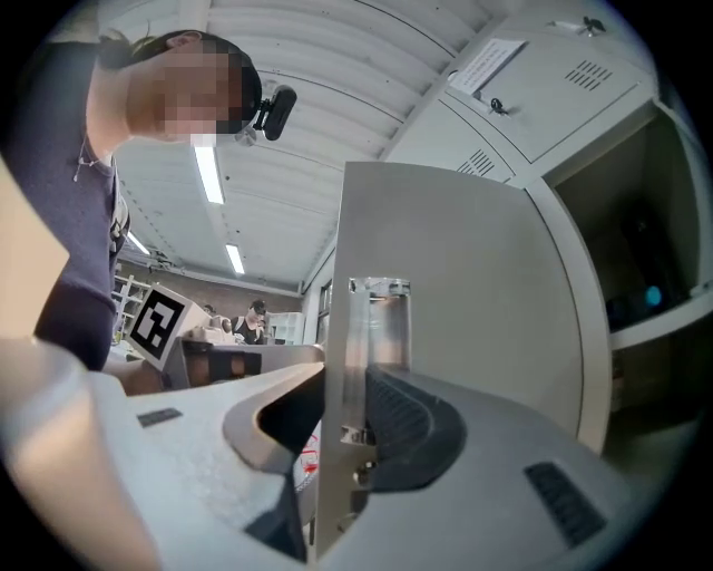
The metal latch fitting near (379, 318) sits 0.113 metres from the camera.
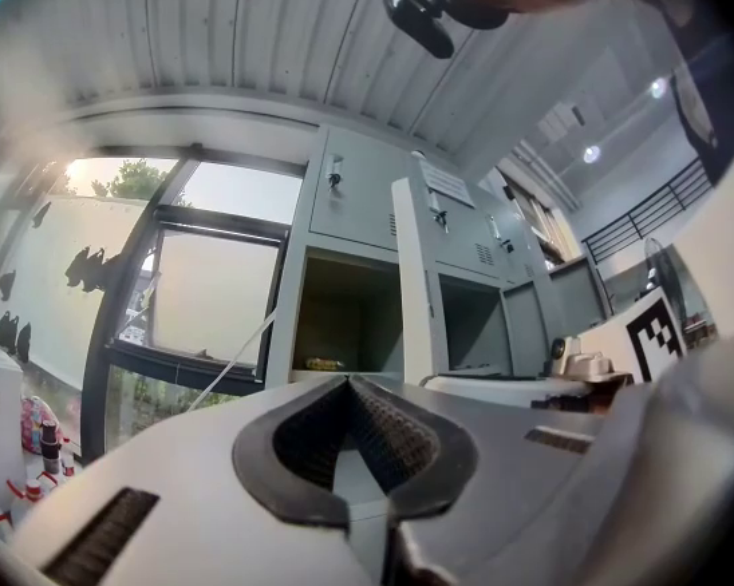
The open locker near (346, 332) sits 0.741 metres from the camera.
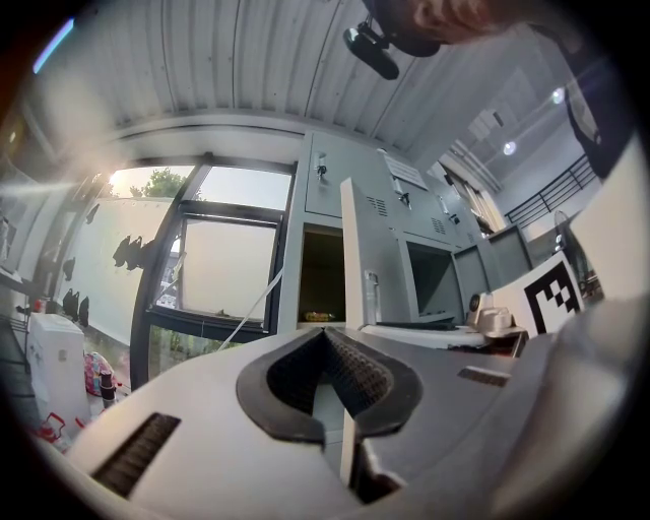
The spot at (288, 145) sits 1.210 metres from the camera.
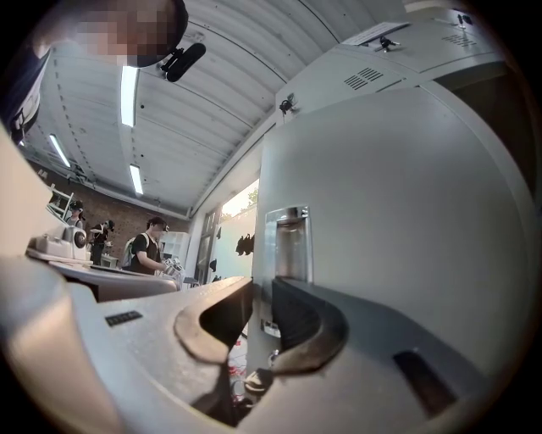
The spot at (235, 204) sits 2.283 metres from the camera.
